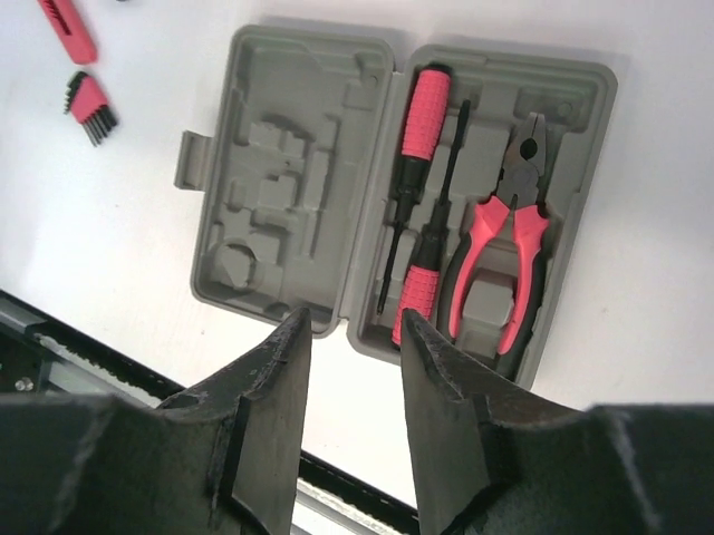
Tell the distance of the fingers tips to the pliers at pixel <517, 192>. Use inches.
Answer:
6.2 inches
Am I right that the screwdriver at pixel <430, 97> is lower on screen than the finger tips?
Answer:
no
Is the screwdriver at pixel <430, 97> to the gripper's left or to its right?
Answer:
right
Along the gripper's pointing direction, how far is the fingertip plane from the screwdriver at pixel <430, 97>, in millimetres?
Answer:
167 millimetres
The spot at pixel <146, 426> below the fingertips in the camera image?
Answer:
yes
